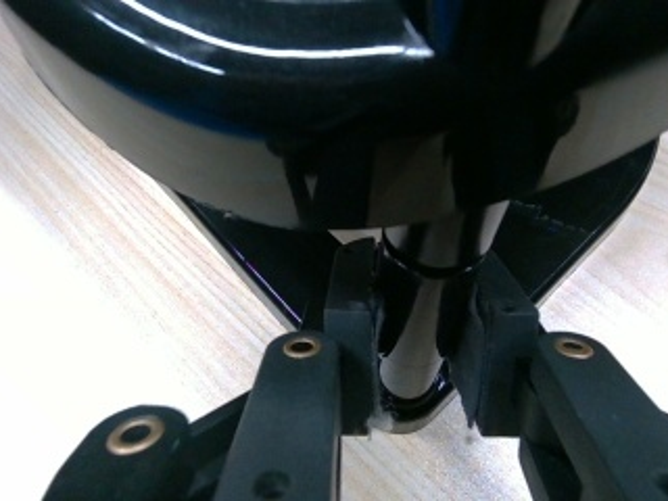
[request] The pale post seen at <422, 303> nearer to the lens than the surface at <109, 360>? (yes/no)
[reply] Yes
[request] Tell me how far it is between the pale post seen at <422, 303> and the surface at <504, 368>. Report lengths in cm. Reply in plain English.
[reply] The straight-line distance between the pale post seen at <422, 303> and the surface at <504, 368> is 1.7 centimetres.
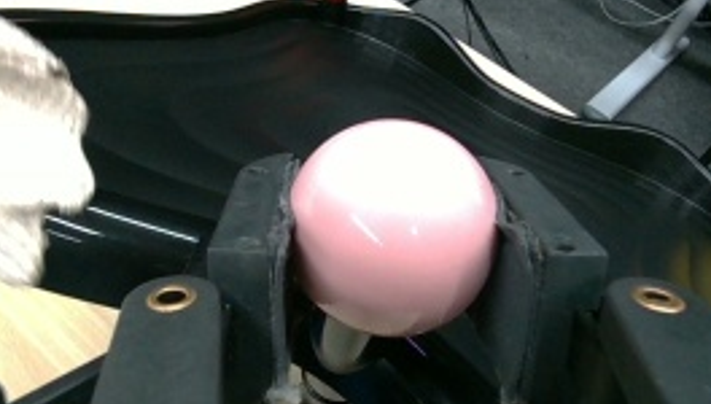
[request] The pink glossy ball knob seen at <394, 222> nearer to the lens than the surface at <518, 125>? (yes/no)
[reply] Yes
[request] Tell me how far it is between the surface at <461, 187> and the surface at <211, 203>. Report lengths in cm. Reply in plain English.
[reply] The straight-line distance between the surface at <461, 187> and the surface at <211, 203> is 10.4 centimetres.
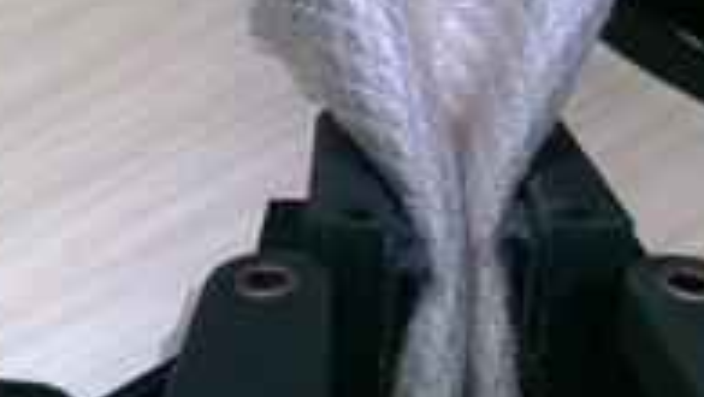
[request] The surface at <402, 167> nearer to the lens than the surface at <171, 297>? (yes/no)
[reply] Yes
[request] Tell me how far it is between the surface at <691, 232> and the surface at <196, 19>. Report lengths in cm. Reply in plain English.
[reply] The straight-line distance between the surface at <691, 232> and the surface at <196, 19> is 14.6 centimetres.
